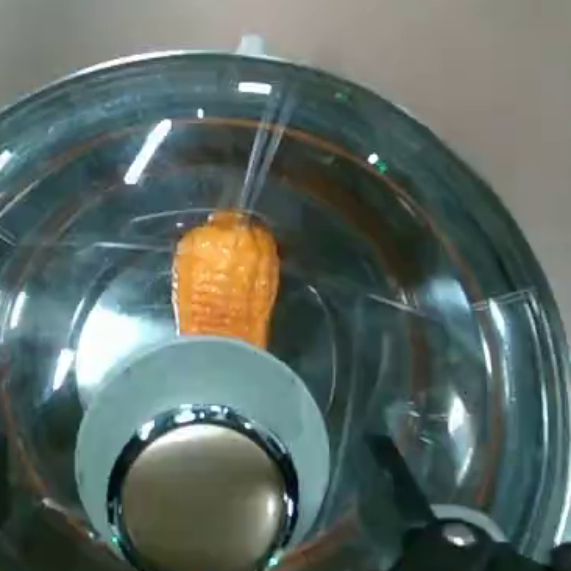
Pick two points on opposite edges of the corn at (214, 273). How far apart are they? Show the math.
True size: about 3.8 cm
Endpoints: (173, 266), (278, 284)
Size in pixels = sqrt((278 - 173)^2 + (284 - 266)^2) = 107 px
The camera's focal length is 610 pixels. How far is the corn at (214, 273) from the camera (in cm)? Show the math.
Distance = focal length * true size / size in pixels = 610 * 3.8 / 107 = 21.7 cm
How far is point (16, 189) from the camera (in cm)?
19.3
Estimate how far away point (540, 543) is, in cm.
17.8
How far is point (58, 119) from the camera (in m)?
0.188
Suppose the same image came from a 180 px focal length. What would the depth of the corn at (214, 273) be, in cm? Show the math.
Distance = focal length * true size / size in pixels = 180 * 3.8 / 107 = 6.4 cm
